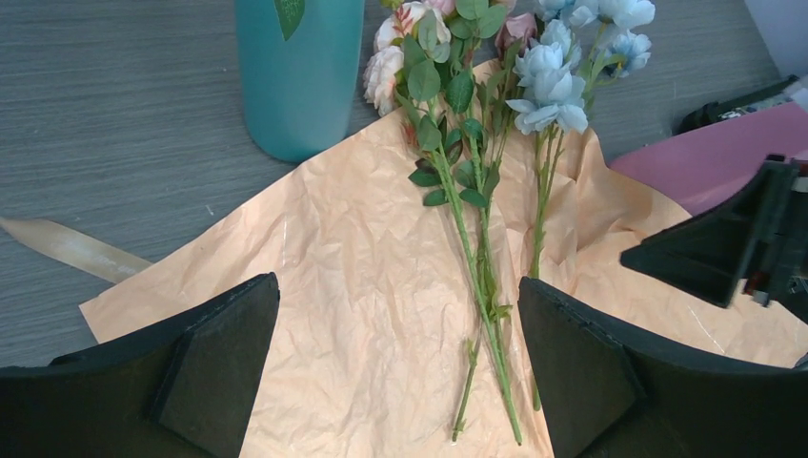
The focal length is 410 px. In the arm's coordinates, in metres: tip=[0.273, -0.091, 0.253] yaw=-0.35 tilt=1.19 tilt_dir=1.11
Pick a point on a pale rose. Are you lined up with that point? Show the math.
Pale rose: pixel (385, 62)
Going straight down, the gripper lands at: (332, 326)
Error right in the picture ≈ 0.033 m
Error up in the picture ≈ 0.243 m
Picture right, in the arm's axes = (cos(yaw), sin(yaw)) = (cos(-0.35), sin(-0.35)) = (0.939, -0.343)
Picture up, in the arm's axes = (-sin(yaw), cos(yaw)) = (0.343, 0.939)
Move = error right × picture right + error up × picture up = 0.033 × (0.939, -0.343) + 0.243 × (0.343, 0.939) = (0.114, 0.217) m
New position = tip + move = (0.273, -0.091) + (0.114, 0.217) = (0.387, 0.126) m
Length of the move = √(0.114² + 0.217²) = 0.245 m
Lined up (within 0.02 m)? 0.245 ≥ 0.02, so no
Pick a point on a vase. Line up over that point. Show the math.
Vase: pixel (301, 71)
Going straight down, the gripper lands at: (332, 326)
Error right in the picture ≈ -0.042 m
Error up in the picture ≈ 0.154 m
Picture right, in the arm's axes = (cos(yaw), sin(yaw)) = (cos(-0.35), sin(-0.35)) = (0.939, -0.343)
Picture up, in the arm's axes = (-sin(yaw), cos(yaw)) = (0.343, 0.939)
Move = error right × picture right + error up × picture up = -0.042 × (0.939, -0.343) + 0.154 × (0.343, 0.939) = (0.013, 0.159) m
New position = tip + move = (0.273, -0.091) + (0.013, 0.159) = (0.286, 0.068) m
Length of the move = √(0.013² + 0.159²) = 0.160 m
Lined up before the move (within 0.02 m)? 0.160 ≥ 0.02, so no
